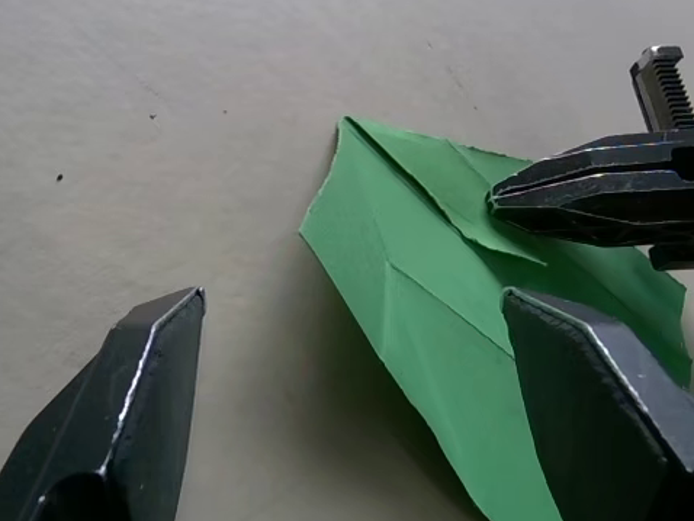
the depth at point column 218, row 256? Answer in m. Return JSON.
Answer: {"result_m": 0.124}
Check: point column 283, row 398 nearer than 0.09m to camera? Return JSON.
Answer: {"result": false}
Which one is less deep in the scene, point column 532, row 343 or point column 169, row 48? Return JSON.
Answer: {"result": "point column 532, row 343"}
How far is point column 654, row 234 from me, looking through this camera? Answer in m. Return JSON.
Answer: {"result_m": 0.179}
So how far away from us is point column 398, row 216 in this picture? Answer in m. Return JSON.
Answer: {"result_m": 0.157}
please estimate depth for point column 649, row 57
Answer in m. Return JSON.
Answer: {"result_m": 0.214}
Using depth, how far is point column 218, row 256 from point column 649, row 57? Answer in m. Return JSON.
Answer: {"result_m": 0.180}
